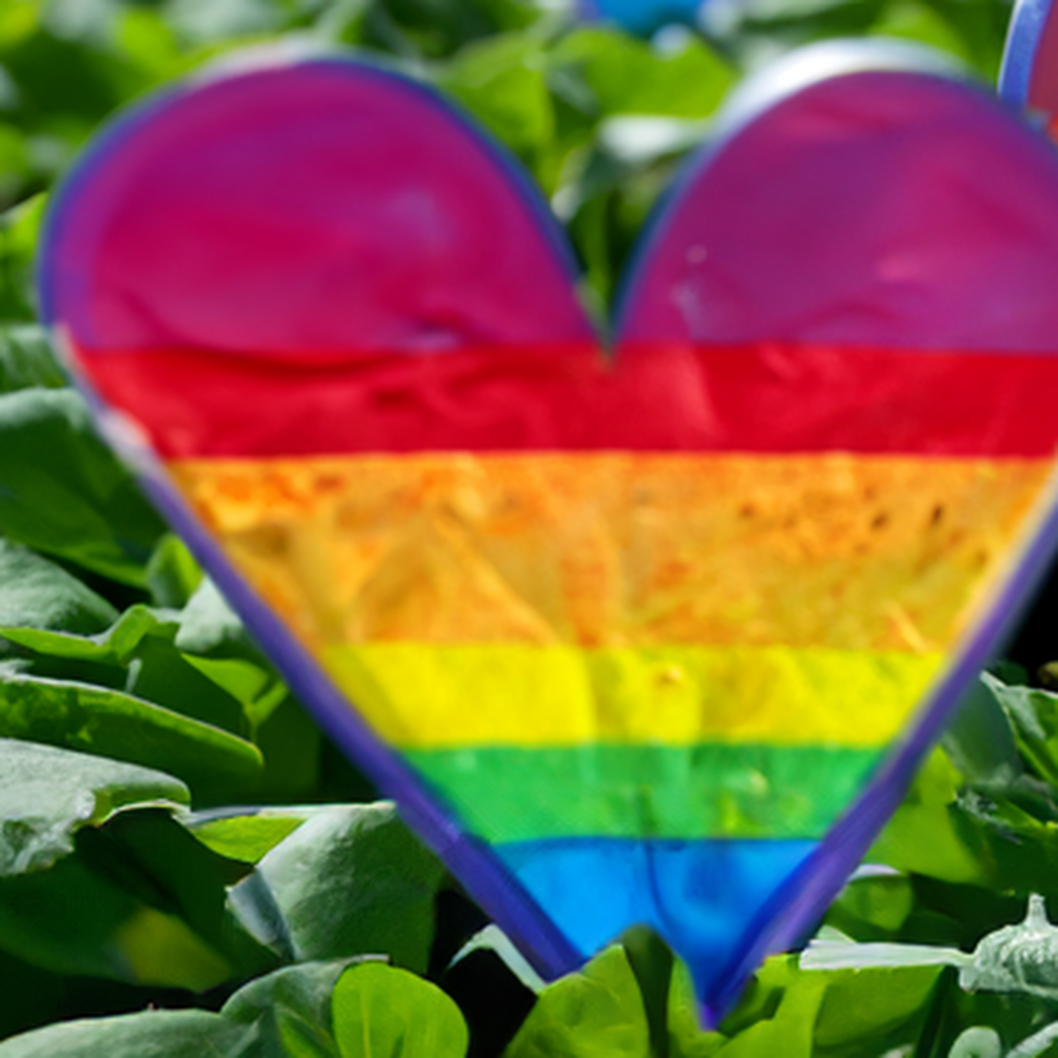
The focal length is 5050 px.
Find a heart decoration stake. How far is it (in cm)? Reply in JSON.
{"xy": [615, 488], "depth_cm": 71.0}
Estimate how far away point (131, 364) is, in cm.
69.8
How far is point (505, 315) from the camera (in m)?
0.704
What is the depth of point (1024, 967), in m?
0.770
